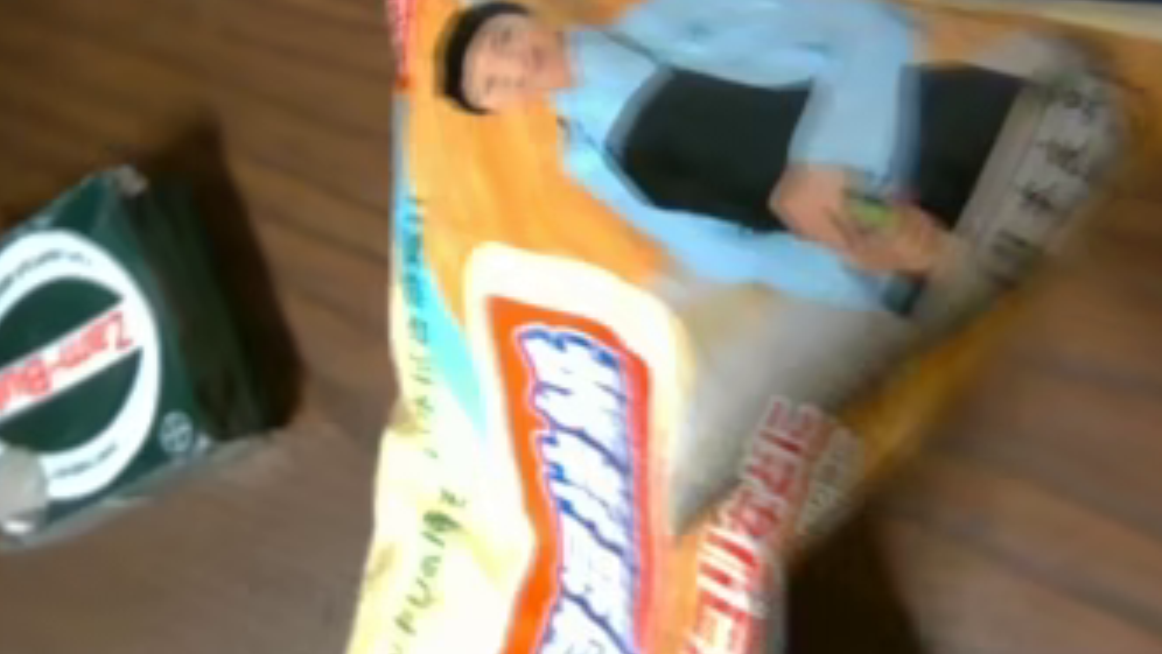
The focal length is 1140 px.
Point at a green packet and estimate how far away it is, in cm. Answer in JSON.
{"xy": [106, 386], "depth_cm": 22.9}
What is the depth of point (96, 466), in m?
0.230
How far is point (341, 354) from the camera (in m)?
0.237
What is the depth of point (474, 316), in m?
0.159
